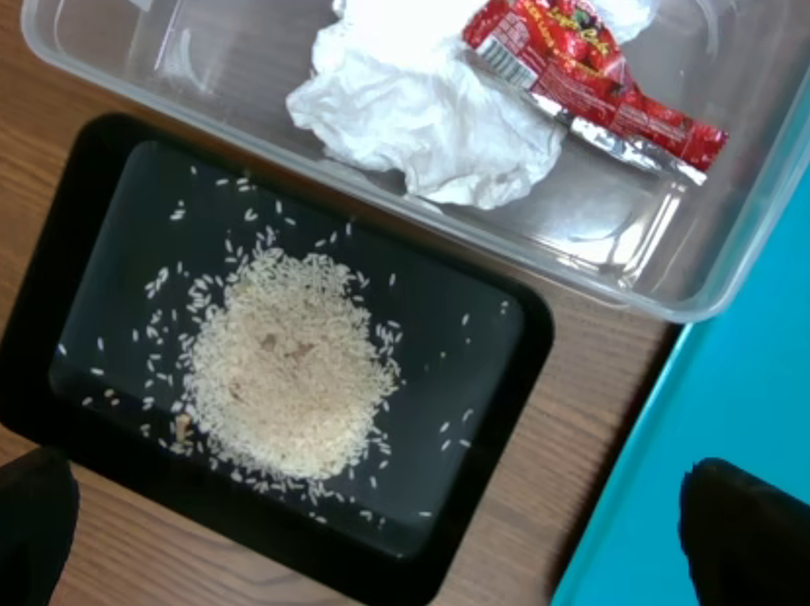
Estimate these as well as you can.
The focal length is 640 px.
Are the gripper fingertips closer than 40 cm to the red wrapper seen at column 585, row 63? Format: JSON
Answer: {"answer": true}
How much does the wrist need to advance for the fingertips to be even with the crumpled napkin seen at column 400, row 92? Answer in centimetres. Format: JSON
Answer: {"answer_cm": 26.8}
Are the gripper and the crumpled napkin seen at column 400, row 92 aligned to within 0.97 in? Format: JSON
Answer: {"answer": true}
